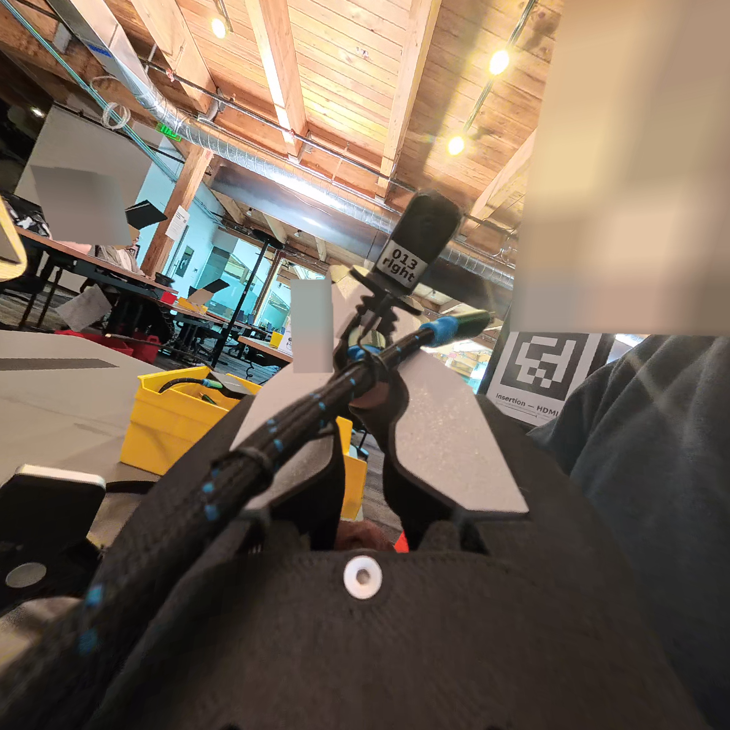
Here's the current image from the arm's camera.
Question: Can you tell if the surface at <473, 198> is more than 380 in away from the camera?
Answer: no

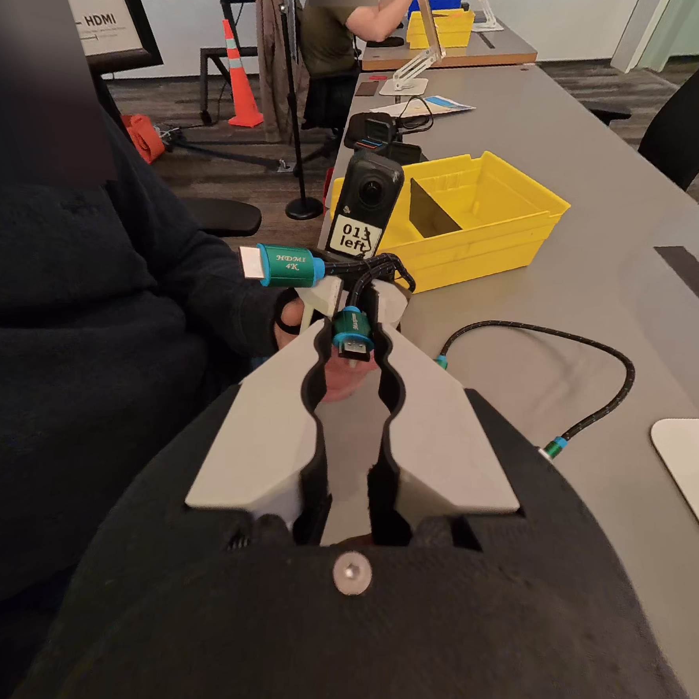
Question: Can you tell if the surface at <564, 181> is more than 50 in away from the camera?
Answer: no

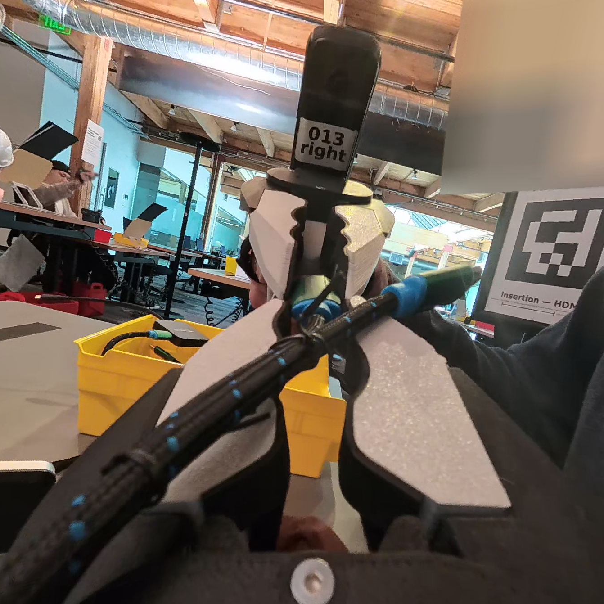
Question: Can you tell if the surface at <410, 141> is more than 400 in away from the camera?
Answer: no

